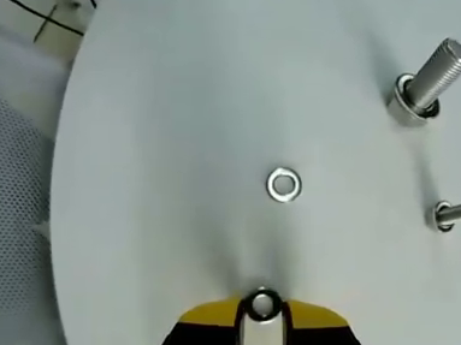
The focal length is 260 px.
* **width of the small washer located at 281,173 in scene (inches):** 0.7
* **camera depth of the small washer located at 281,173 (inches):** 5.3
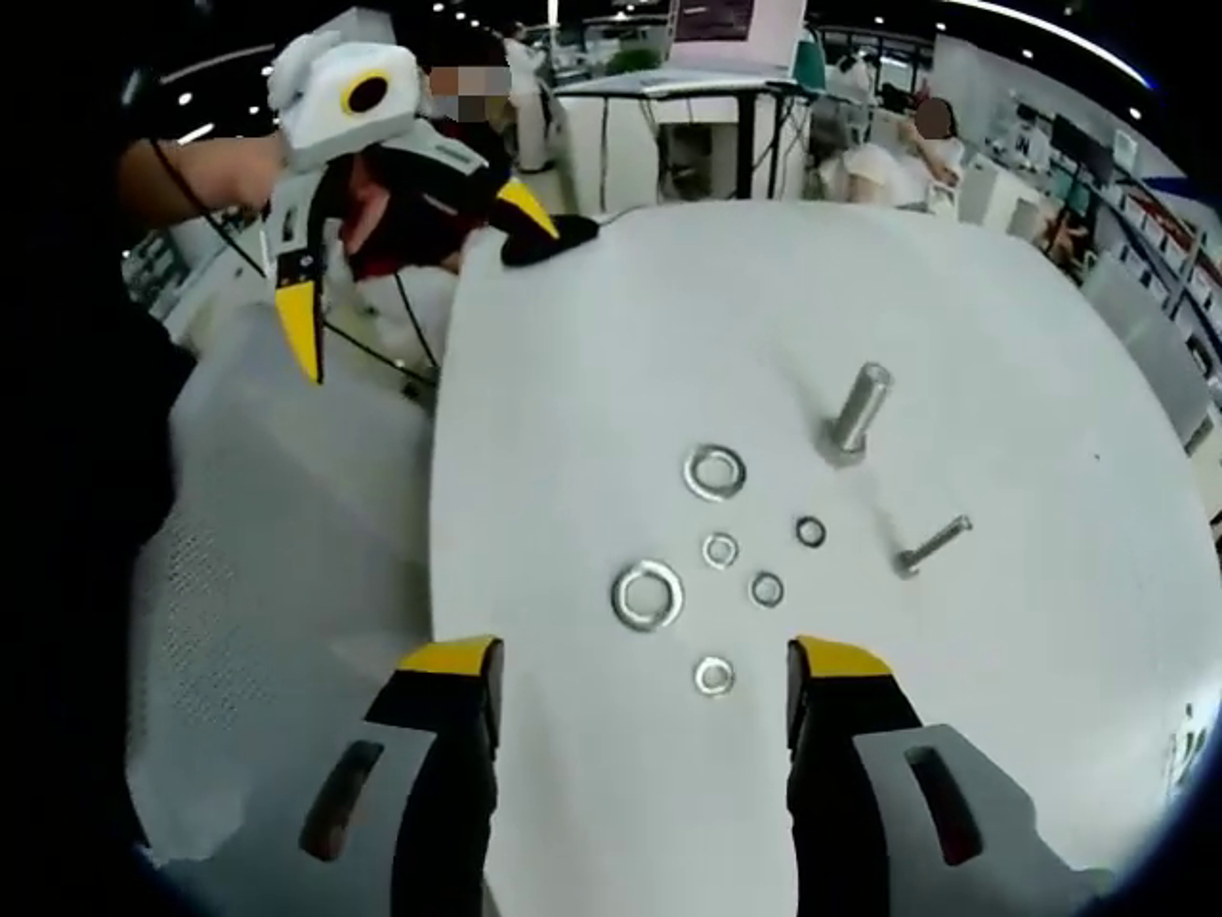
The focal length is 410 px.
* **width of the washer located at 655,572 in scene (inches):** 1.4
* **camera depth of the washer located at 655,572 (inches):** 7.7
